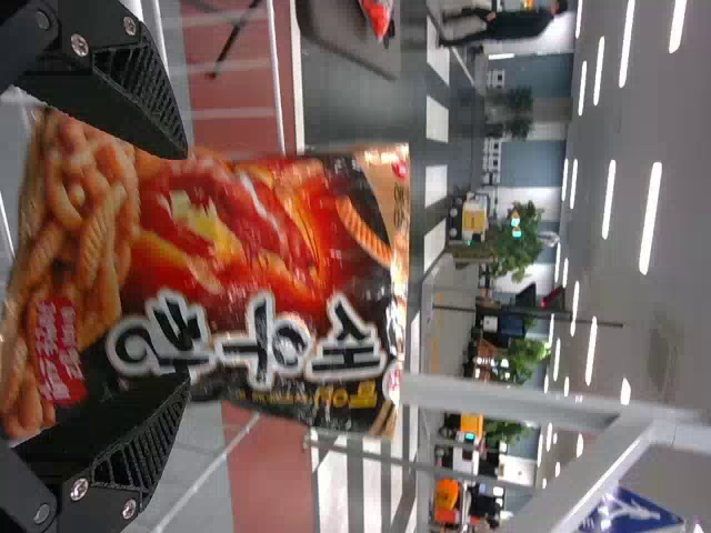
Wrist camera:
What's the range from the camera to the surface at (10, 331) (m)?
0.198 m
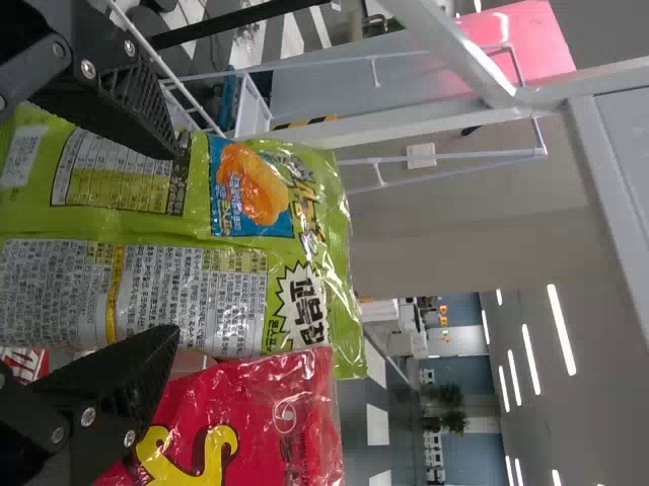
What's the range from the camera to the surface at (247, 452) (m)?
0.184 m
